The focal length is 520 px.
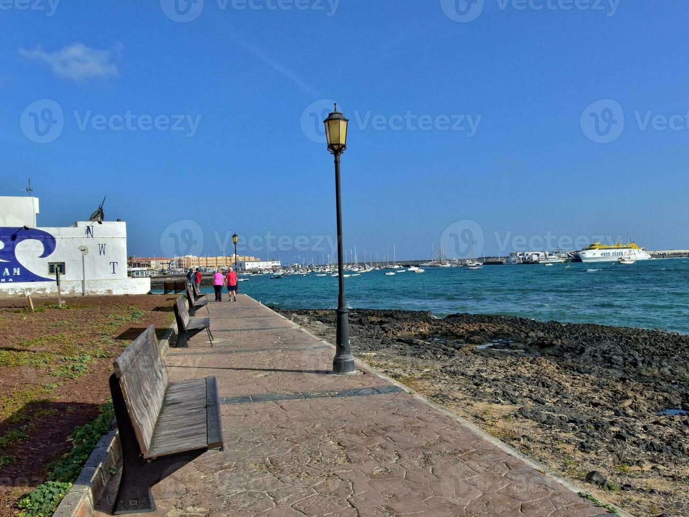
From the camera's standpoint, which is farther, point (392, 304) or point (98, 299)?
point (392, 304)

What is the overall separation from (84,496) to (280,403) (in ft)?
8.89

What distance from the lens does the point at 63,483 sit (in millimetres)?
3517

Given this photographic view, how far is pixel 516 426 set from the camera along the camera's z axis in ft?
18.4

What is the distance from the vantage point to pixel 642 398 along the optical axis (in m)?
8.03

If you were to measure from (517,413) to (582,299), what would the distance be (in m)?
29.8

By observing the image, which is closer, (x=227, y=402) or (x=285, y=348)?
(x=227, y=402)

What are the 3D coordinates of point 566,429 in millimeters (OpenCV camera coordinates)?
(2427, 1871, 5603)

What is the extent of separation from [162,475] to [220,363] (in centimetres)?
505

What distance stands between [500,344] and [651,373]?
464 centimetres

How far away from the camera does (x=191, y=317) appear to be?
14.1m

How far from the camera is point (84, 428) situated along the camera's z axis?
4658mm

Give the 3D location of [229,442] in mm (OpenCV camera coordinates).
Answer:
(-1019, 1634, 4639)

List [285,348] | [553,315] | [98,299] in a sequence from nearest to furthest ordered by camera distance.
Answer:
[285,348] < [98,299] < [553,315]

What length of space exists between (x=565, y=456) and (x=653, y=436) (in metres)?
1.88

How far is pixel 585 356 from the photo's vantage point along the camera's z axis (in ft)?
41.4

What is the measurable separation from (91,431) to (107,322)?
9.47 m

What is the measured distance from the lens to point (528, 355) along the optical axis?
42.6 feet

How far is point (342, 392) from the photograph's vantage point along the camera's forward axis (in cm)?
631

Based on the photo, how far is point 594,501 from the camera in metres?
3.36

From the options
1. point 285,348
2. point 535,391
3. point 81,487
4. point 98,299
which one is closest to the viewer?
point 81,487

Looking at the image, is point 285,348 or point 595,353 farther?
point 595,353

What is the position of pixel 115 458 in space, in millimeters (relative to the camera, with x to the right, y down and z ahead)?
(-1848, 1611, 4235)
